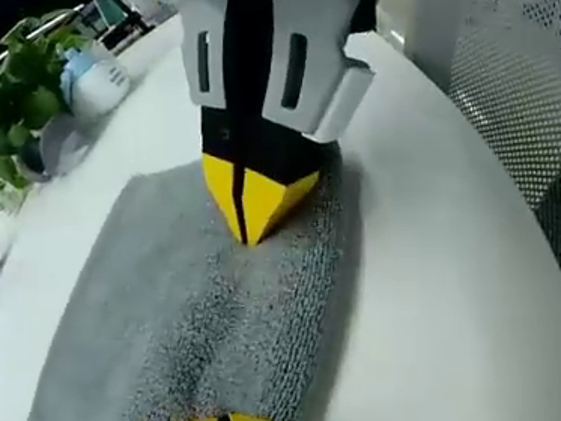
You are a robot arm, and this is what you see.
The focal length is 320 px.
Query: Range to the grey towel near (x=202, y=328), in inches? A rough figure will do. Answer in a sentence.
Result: Measured from the camera, the grey towel near (x=202, y=328) is 5 in away.
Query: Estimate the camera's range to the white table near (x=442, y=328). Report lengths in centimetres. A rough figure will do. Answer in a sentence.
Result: From the lens, the white table near (x=442, y=328) is about 10 cm away.
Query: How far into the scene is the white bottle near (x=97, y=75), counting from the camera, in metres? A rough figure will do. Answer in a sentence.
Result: Measured from the camera, the white bottle near (x=97, y=75) is 0.49 m away.
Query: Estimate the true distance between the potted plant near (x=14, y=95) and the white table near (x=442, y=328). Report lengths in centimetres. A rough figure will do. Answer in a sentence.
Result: The distance from the potted plant near (x=14, y=95) to the white table near (x=442, y=328) is 66 cm.
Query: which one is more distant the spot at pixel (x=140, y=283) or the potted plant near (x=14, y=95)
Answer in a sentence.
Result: In terms of distance to the camera, between the spot at pixel (x=140, y=283) and the potted plant near (x=14, y=95) the larger belongs to the potted plant near (x=14, y=95).
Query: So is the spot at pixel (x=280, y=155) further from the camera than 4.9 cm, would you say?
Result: yes
